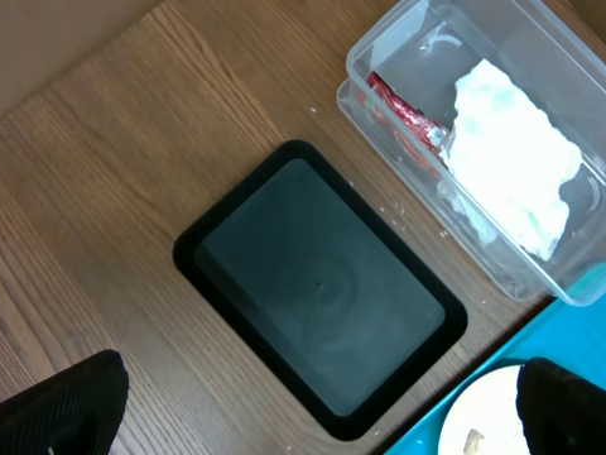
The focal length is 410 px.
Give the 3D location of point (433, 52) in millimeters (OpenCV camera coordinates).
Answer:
(155, -207, 476)

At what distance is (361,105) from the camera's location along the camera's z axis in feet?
1.47

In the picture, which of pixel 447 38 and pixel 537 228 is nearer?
pixel 537 228

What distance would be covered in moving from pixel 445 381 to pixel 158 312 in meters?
0.32

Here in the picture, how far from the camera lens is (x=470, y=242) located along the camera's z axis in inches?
17.75

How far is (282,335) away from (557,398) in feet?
1.26

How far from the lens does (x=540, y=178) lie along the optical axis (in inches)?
17.25

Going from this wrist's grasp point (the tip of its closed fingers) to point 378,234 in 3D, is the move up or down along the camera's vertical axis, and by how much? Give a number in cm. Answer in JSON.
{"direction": "up", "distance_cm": 2.6}

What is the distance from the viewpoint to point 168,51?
486 mm

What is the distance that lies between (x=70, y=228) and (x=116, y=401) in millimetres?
428

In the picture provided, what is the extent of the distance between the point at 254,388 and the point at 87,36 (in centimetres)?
42.9

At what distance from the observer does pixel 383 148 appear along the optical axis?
1.517 feet

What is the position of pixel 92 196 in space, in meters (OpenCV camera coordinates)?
(-0.233, -0.034, 0.467)

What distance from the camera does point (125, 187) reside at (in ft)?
1.53

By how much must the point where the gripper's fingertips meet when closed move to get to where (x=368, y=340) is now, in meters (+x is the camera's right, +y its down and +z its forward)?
(0.067, 0.089, 0.347)

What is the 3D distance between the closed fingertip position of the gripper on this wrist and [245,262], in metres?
0.37

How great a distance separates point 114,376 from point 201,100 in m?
0.43

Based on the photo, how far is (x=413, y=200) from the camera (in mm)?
461

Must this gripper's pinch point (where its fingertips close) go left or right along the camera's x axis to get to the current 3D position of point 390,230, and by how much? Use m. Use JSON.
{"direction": "right", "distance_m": 0.095}

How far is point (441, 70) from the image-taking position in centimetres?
47.4

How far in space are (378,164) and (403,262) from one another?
0.11 meters

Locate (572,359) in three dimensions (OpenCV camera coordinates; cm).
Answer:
(30.1, 14.7, 43.7)

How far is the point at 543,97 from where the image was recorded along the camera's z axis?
1.487 feet
